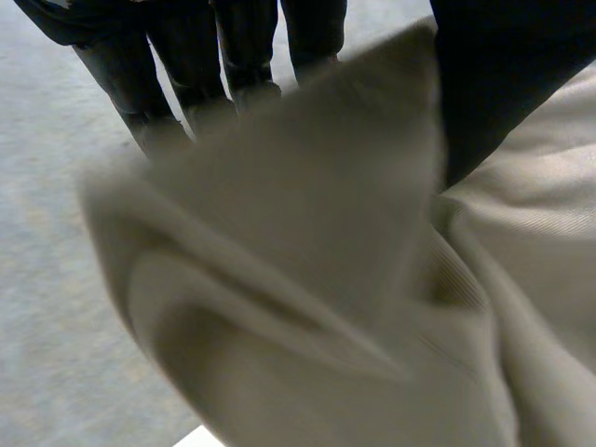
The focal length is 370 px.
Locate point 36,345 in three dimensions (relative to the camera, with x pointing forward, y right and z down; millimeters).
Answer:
(545, -394, 180)

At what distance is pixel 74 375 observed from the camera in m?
0.566

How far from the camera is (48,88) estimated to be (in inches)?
21.55

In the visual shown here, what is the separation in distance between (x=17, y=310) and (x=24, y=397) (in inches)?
5.14

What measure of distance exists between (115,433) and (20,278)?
0.290m

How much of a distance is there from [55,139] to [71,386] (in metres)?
0.382

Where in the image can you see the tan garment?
[327,278]

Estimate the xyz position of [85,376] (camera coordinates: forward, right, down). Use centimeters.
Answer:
(57.2, -33.8, 23.7)

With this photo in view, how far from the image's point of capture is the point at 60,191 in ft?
1.815

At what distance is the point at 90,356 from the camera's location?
57.5 centimetres

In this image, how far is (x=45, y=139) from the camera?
0.544 m

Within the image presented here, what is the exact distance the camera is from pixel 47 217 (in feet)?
1.790

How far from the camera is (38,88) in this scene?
1.776 feet

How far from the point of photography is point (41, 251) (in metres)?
0.544

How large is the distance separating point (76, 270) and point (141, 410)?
25.8 cm
